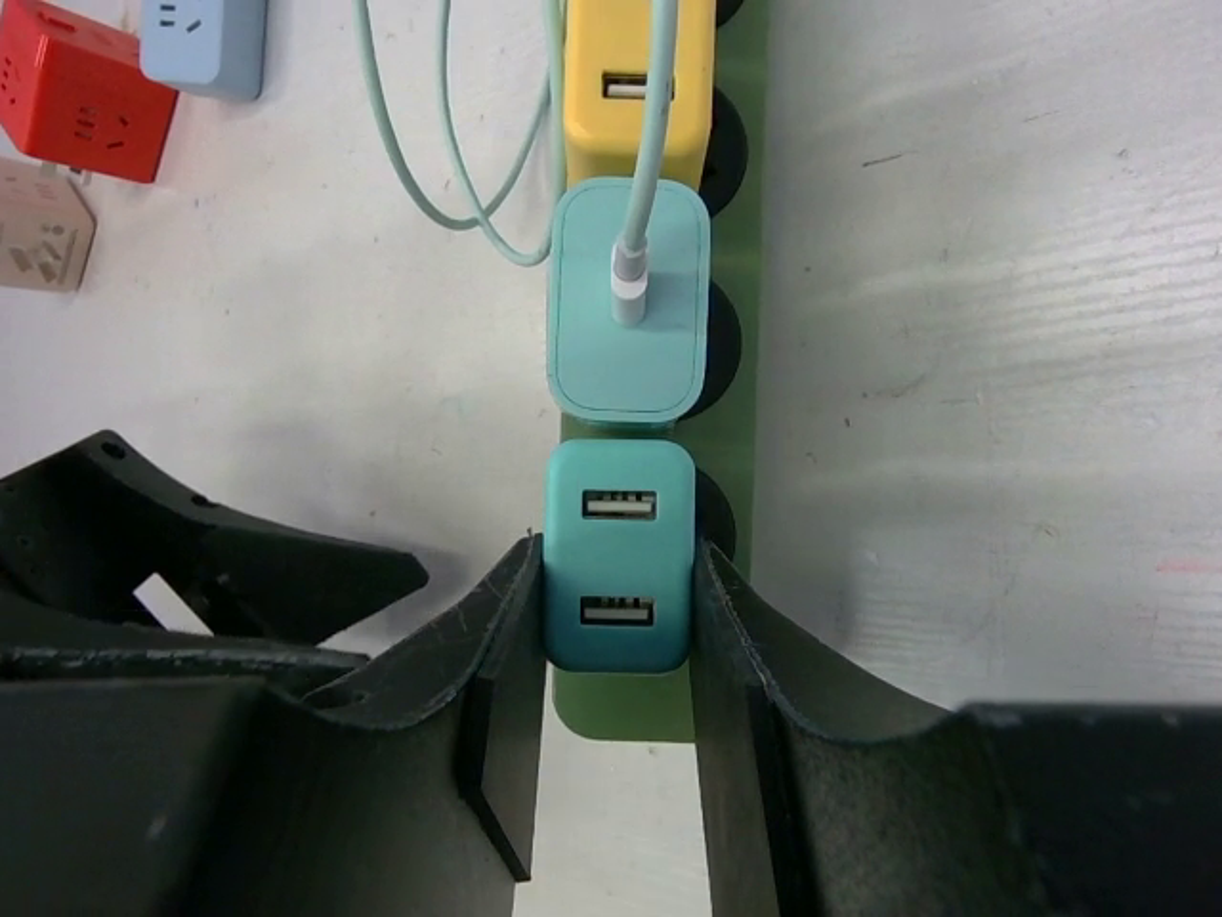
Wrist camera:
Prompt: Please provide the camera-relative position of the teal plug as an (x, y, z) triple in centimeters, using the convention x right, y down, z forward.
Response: [-0.2, 2.0, 13.0]

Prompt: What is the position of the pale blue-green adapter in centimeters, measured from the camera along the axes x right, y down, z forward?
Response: [0.1, -1.8, 12.5]

